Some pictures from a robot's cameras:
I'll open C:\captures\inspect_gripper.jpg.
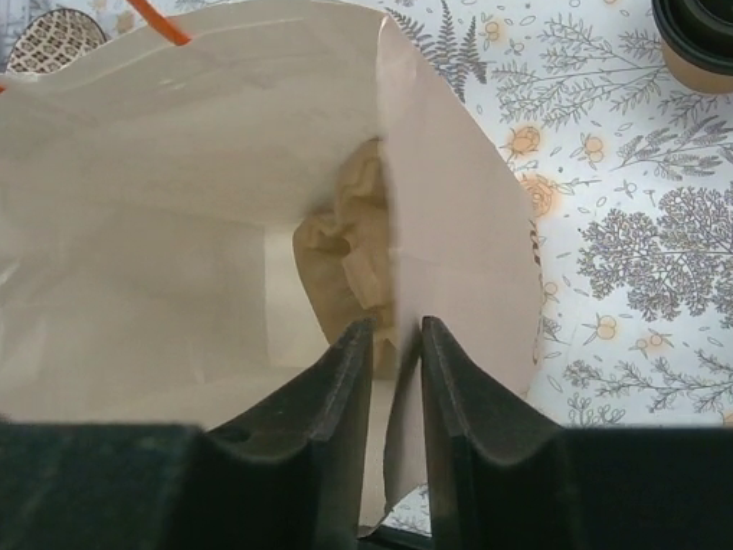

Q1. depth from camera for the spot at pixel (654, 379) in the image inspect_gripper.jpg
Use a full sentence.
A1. Relative to the camera, the spot at pixel (654, 379) in the image inspect_gripper.jpg sits at a depth of 34.3 cm.

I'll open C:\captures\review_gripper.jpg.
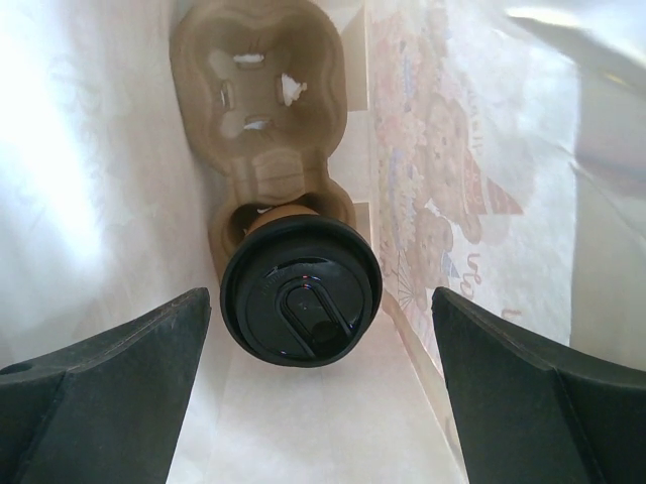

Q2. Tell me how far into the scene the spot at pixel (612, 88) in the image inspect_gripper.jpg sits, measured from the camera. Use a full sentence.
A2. The depth at the spot at pixel (612, 88) in the image inspect_gripper.jpg is 35.2 cm.

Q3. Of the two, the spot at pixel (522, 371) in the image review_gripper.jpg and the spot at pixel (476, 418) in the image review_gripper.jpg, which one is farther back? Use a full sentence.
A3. Between the spot at pixel (522, 371) in the image review_gripper.jpg and the spot at pixel (476, 418) in the image review_gripper.jpg, the one lying at greater depth is the spot at pixel (476, 418) in the image review_gripper.jpg.

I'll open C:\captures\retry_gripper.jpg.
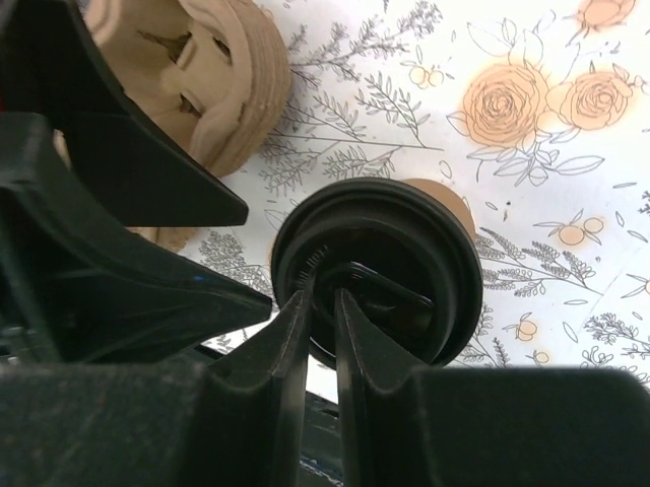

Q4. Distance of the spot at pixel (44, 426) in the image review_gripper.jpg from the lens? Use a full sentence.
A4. The camera is separated from the spot at pixel (44, 426) in the image review_gripper.jpg by 6.3 cm.

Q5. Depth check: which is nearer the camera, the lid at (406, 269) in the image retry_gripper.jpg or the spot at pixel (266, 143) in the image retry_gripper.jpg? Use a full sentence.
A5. Measured from the camera, the closer of the lid at (406, 269) in the image retry_gripper.jpg and the spot at pixel (266, 143) in the image retry_gripper.jpg is the lid at (406, 269) in the image retry_gripper.jpg.

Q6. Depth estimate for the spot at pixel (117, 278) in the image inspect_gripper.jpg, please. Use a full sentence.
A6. By my estimate, the spot at pixel (117, 278) in the image inspect_gripper.jpg is 31.9 cm from the camera.

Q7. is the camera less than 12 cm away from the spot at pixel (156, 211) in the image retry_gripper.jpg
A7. no

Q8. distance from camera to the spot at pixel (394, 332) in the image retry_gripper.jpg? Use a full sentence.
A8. The estimated depth of the spot at pixel (394, 332) in the image retry_gripper.jpg from the camera is 15.1 cm.

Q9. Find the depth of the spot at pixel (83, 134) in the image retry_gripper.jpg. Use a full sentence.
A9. The range from the camera to the spot at pixel (83, 134) in the image retry_gripper.jpg is 15.5 cm.

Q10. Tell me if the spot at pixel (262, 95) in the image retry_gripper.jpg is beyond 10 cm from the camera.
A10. yes

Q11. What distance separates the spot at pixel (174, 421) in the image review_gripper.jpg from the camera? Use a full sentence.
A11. The spot at pixel (174, 421) in the image review_gripper.jpg sits 11.6 cm from the camera.

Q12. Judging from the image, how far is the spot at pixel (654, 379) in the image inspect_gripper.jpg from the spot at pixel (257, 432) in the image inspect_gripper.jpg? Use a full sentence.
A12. The actual distance between the spot at pixel (654, 379) in the image inspect_gripper.jpg and the spot at pixel (257, 432) in the image inspect_gripper.jpg is close to 33.2 cm.

